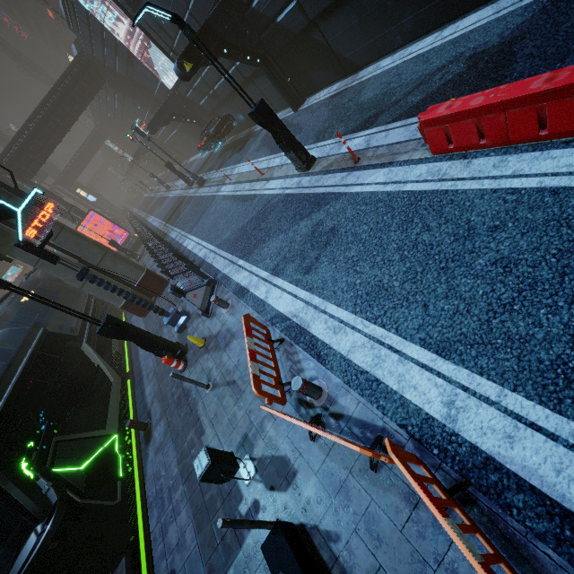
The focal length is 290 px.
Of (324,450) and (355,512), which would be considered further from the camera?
(324,450)

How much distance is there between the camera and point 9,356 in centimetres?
1148

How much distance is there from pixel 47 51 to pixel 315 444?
120 meters

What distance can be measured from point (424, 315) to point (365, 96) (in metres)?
8.59

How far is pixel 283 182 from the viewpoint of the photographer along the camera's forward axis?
10.7 metres

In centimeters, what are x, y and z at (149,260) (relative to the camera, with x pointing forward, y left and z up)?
(2083, 999, 192)

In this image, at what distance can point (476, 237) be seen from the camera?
4.34 m

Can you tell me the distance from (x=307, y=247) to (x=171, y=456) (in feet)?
19.9

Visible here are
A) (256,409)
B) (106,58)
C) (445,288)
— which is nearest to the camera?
(445,288)

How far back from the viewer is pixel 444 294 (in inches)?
167

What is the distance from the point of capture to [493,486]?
2879 millimetres

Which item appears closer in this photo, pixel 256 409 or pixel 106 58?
pixel 256 409

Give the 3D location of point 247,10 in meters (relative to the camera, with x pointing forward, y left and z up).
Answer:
(11.70, 1.63, 11.28)

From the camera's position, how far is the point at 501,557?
2439 millimetres

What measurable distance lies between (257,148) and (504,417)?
52.3ft

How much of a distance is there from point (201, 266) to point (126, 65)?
21361 millimetres

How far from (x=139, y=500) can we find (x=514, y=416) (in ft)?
32.5

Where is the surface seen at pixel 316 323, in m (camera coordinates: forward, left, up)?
(5.78, -0.59, -0.73)

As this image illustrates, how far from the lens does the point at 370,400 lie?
13.8ft

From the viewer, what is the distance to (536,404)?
296 cm

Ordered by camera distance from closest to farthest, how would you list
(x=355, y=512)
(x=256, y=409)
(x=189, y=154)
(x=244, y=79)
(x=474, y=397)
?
(x=474, y=397)
(x=355, y=512)
(x=256, y=409)
(x=244, y=79)
(x=189, y=154)

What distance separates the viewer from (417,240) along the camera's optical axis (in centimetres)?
507

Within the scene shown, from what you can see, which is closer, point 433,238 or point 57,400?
point 433,238
